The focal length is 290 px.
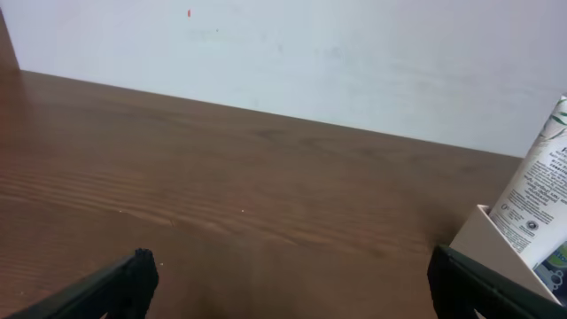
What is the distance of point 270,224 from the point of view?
0.341 metres

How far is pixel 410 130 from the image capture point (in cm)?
61.8

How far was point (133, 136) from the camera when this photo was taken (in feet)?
1.472

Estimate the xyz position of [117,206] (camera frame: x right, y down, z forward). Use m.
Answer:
(-0.190, 0.052, 0.323)

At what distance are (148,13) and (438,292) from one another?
60.2cm

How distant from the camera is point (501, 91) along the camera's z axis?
0.562 metres

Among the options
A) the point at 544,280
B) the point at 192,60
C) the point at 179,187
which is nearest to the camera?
the point at 544,280

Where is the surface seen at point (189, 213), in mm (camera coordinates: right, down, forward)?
(-112, 62, 333)

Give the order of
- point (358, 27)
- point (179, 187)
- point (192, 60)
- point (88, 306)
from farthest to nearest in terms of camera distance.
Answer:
point (192, 60) → point (358, 27) → point (179, 187) → point (88, 306)

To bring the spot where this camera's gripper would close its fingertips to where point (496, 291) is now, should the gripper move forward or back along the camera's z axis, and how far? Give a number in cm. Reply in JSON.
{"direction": "back", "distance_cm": 2.9}

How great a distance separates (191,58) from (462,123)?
570mm

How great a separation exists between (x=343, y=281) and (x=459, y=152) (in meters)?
0.469

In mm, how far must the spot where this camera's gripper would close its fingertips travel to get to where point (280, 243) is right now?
231

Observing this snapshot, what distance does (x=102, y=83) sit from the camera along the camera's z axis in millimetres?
592

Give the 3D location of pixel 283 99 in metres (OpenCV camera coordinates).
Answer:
(-0.004, -0.124, 0.594)

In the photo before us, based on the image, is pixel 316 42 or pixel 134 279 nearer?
pixel 134 279

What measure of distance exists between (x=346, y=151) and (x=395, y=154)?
0.103 metres

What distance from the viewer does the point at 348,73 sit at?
0.559 meters

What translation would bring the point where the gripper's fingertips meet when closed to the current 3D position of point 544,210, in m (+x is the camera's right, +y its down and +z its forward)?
(0.208, 0.007, 0.133)

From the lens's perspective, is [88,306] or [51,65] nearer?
[88,306]

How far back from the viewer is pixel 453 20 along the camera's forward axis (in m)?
0.499

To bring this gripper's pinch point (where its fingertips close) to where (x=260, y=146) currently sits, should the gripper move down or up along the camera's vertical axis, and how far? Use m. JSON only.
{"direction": "up", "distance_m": 0.056}

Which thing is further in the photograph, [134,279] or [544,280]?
[544,280]

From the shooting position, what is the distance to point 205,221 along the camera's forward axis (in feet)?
1.074

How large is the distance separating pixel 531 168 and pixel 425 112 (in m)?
0.382

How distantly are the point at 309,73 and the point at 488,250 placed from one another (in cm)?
41.8

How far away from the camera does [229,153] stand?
1.494 ft
